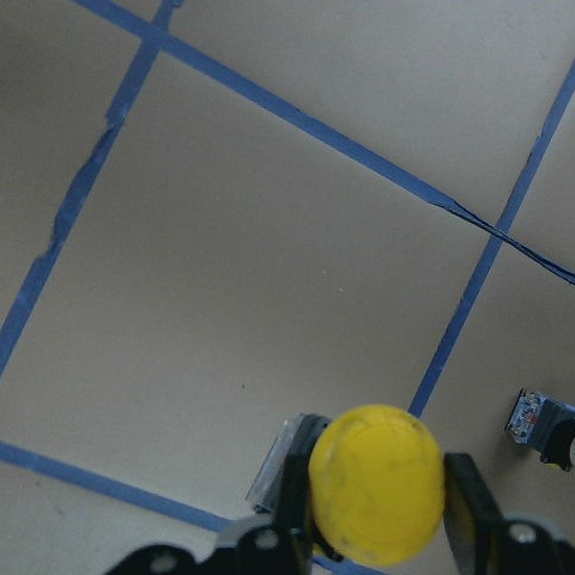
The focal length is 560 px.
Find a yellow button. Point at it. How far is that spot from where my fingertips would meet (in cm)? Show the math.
Where the fingertips would meet: at (376, 488), depth ~ 16.0 cm
Yellow button: at (376, 476), depth ~ 12.7 cm
Ahead = object depth - fingertip depth = 12.7 - 16.0 = -3.3 cm
Right of the fingertips ~ -0.2 cm
Down from the fingertips ~ -1.5 cm
Total distance = sqrt(ahead**2 + right**2 + down**2) = sqrt((-3.3)**2 + (-0.2)**2 + (-1.5)**2) = 3.6 cm
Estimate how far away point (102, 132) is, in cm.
29.8
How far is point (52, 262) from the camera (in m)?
0.30
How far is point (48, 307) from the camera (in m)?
0.30
